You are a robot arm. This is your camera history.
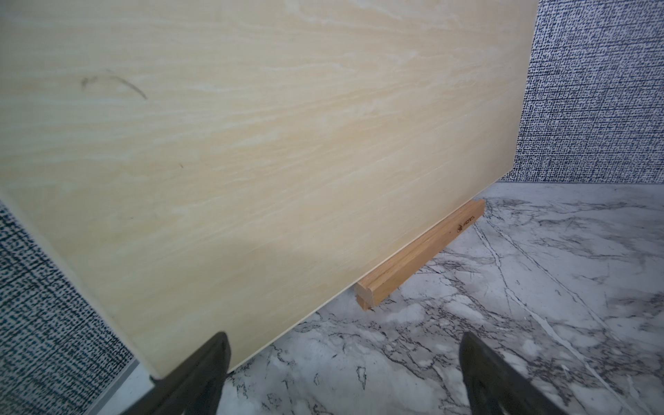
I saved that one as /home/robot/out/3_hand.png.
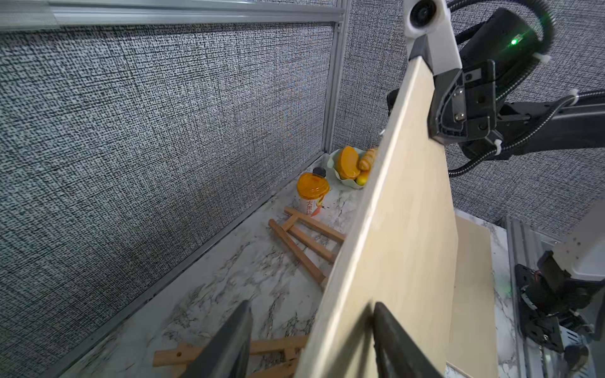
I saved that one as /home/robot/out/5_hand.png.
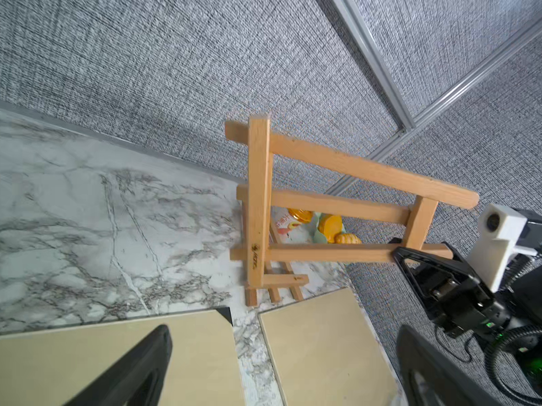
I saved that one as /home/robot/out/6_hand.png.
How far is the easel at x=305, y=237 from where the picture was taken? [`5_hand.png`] 58.6 centimeters
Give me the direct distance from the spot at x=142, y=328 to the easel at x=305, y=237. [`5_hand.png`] 38.5 centimeters
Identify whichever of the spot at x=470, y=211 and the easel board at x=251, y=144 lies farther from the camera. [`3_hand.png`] The spot at x=470, y=211
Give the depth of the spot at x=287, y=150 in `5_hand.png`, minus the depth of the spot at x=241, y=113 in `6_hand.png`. 18.9 centimeters
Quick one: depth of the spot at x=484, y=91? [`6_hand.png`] 71.4 centimeters
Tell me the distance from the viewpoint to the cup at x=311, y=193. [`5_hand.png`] 58.7 centimeters
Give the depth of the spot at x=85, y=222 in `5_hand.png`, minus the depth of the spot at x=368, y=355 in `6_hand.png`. -29.6 centimeters
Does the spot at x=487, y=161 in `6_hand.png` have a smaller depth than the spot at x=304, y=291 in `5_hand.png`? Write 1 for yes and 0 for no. 0
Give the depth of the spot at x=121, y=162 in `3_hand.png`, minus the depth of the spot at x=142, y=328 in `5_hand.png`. -32.1 centimeters
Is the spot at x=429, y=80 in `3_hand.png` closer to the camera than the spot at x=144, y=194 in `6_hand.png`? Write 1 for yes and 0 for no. 1
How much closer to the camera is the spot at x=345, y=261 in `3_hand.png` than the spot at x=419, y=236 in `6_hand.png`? 6.2 centimeters
